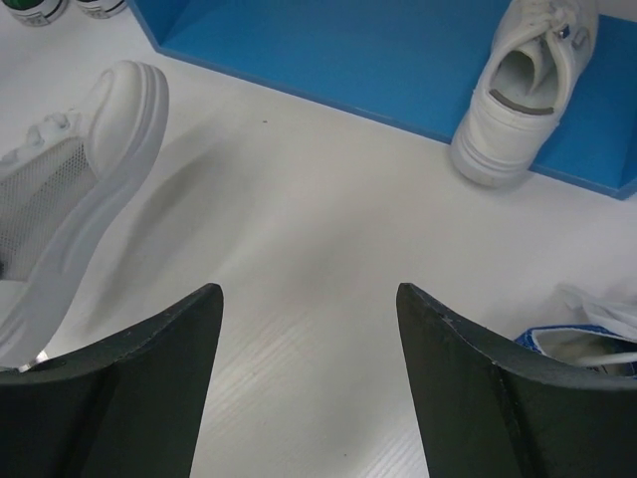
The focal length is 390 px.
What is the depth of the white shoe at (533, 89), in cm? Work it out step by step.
Actual span ≈ 6.8 cm
Edges: (484, 69), (568, 104)
Span in the image = √((568 - 484)² + (104 - 69)²) = 91 px
Distance from the camera = focal length × actual span / span in the image = 390 × 6.8 / 91 = 29.1 cm
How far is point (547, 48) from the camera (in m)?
0.313
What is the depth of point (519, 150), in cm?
30.4
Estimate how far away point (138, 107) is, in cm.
26.5
